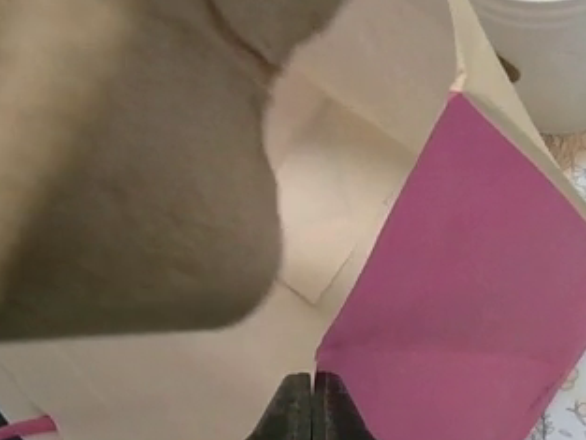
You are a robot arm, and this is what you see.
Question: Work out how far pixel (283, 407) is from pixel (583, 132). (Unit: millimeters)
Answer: ~333 mm

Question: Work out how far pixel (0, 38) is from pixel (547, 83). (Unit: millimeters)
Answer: ~271 mm

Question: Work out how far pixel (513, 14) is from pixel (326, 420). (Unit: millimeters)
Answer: ~217 mm

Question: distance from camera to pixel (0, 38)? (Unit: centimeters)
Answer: ~12.5 cm

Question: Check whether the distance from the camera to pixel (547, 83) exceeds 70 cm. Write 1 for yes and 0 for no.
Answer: 0

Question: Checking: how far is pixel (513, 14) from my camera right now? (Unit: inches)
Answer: ~11.1 in

